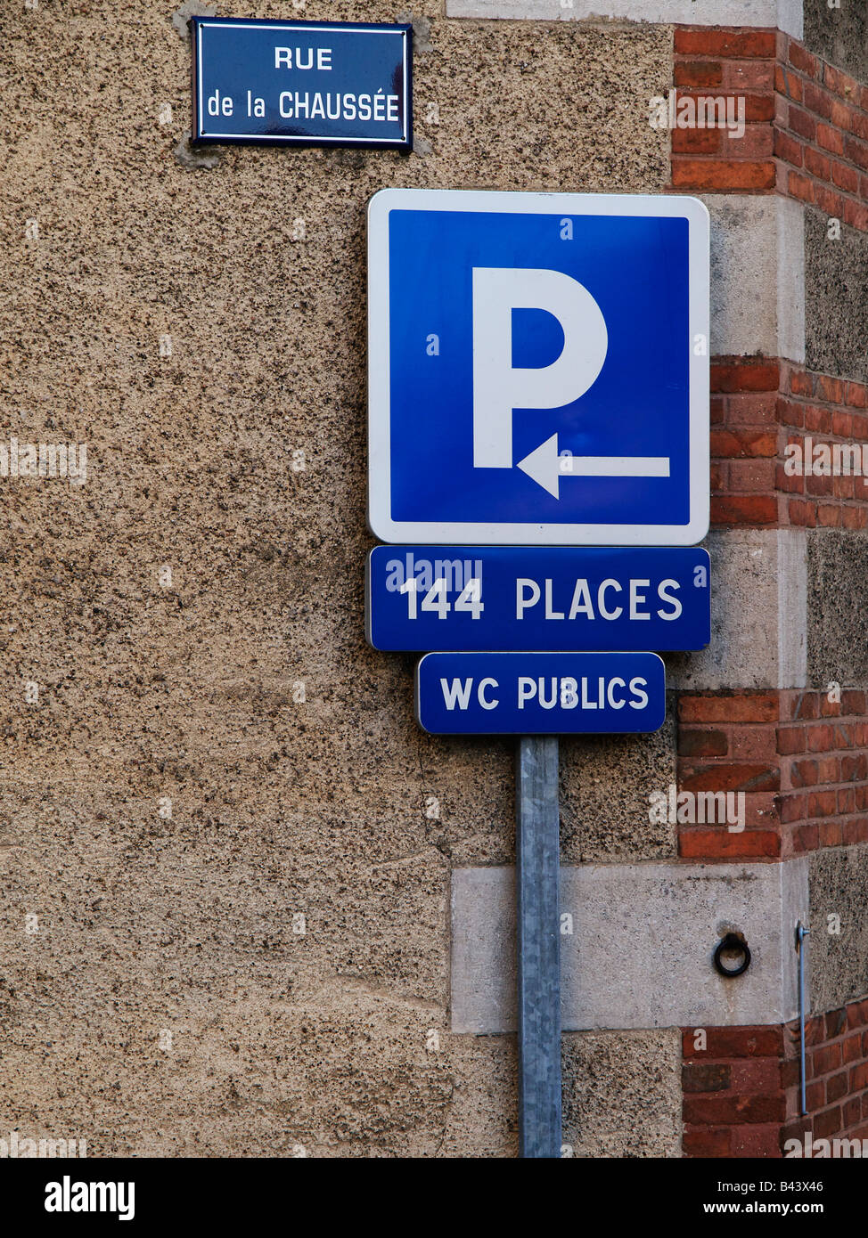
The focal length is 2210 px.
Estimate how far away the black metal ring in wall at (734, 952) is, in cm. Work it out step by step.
Opposite edges: (731, 932), (731, 978)
Actual span ≈ 11.0 cm
Span in the image = 978 - 932 = 46 px
Depth = focal length * actual span / span in the image = 2210 * 11.0 / 46 = 528.5 cm
